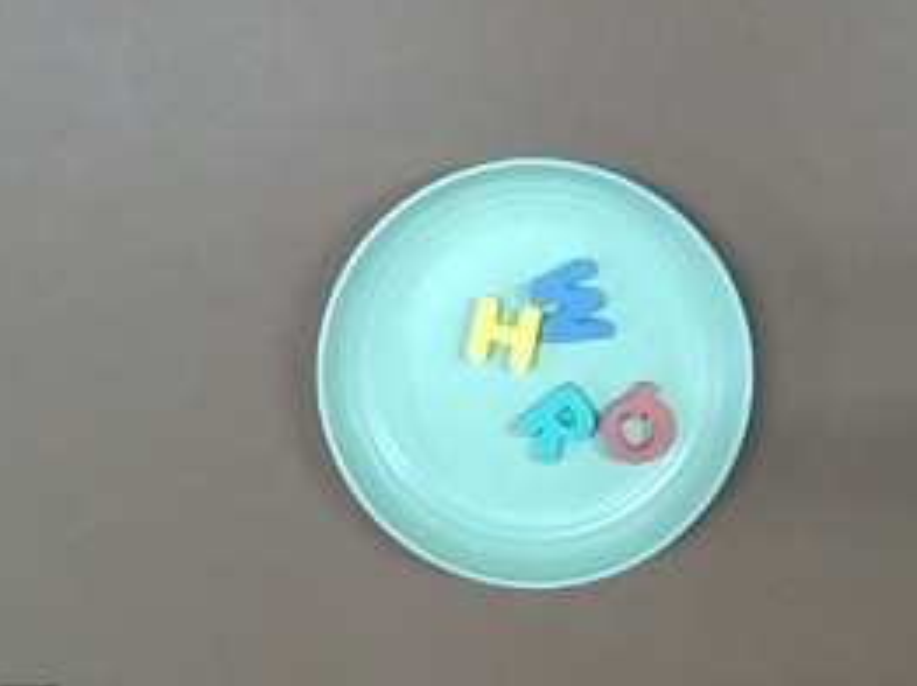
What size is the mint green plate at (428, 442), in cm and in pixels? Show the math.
True span ≈ 19.7 cm
Opposite edges: (320, 372), (750, 372)
Apparent span = 750 − 320 = 430 px
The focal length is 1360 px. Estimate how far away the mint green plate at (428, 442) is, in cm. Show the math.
Distance = focal length × true span / apparent span = 1360 × 19.7 / 430 = 62.3 cm
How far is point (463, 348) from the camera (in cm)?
63.5
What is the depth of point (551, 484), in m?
0.640
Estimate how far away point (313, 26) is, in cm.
62.7
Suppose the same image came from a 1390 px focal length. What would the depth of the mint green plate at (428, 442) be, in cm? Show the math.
Distance = focal length × true span / apparent span = 1390 × 19.7 / 430 = 63.7 cm
